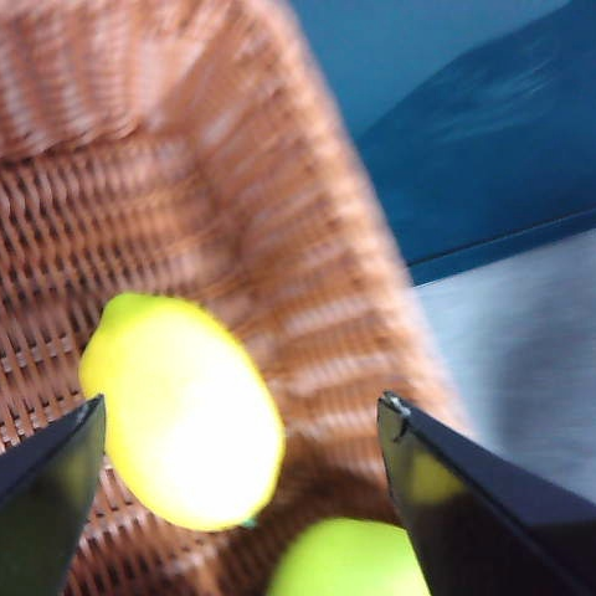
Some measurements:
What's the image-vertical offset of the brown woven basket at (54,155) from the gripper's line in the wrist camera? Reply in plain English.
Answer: 4.6 centimetres up relative to the gripper axis.
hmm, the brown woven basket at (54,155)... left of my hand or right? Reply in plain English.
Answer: Going by the photo, left.
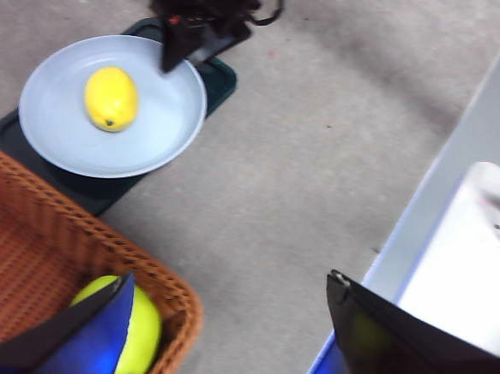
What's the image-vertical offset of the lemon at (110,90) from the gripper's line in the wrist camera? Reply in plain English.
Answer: 4.2 centimetres up relative to the gripper axis.
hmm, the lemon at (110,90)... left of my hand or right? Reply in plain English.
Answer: Going by the photo, left.
